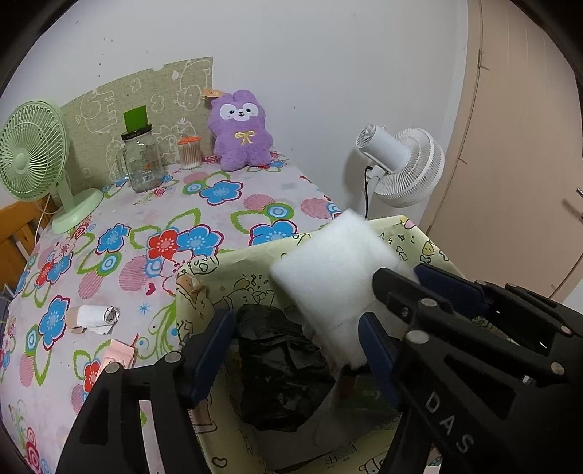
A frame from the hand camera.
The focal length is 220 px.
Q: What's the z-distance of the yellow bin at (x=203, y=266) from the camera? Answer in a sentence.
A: From the lens, the yellow bin at (x=203, y=266) is about 13.4 centimetres away.
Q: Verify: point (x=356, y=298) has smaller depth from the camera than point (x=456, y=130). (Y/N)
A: Y
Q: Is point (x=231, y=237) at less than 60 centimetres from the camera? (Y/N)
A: Y
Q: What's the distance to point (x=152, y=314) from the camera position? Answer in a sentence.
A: The camera sees point (x=152, y=314) at a depth of 20.7 centimetres.
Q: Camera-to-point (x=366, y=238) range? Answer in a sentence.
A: Point (x=366, y=238) is at a depth of 14.1 centimetres.
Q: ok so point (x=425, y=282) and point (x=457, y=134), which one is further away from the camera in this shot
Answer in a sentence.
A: Comparing how far point (x=425, y=282) and point (x=457, y=134) are from the camera, the farther is point (x=457, y=134).
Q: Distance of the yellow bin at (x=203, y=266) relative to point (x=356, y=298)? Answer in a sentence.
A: The straight-line distance between point (x=356, y=298) and the yellow bin at (x=203, y=266) is 9.7 centimetres.
